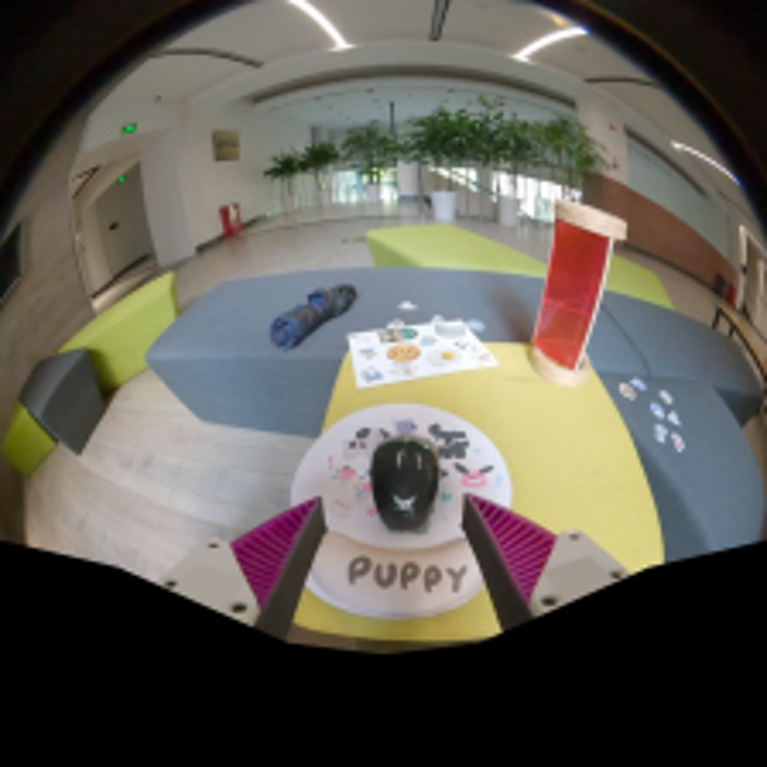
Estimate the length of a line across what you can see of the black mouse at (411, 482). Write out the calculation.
Actual size: about 5.6 cm
Edges: (371, 482), (436, 482)
Size in pixels = 436 - 371 = 65 px
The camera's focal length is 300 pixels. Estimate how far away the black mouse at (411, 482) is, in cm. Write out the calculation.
Depth = focal length * actual size / size in pixels = 300 * 5.6 / 65 = 25.8 cm
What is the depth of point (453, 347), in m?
0.463
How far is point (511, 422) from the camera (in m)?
0.340
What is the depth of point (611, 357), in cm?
51.1
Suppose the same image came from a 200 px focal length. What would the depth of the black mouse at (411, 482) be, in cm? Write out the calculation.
Depth = focal length * actual size / size in pixels = 200 * 5.6 / 65 = 17.2 cm
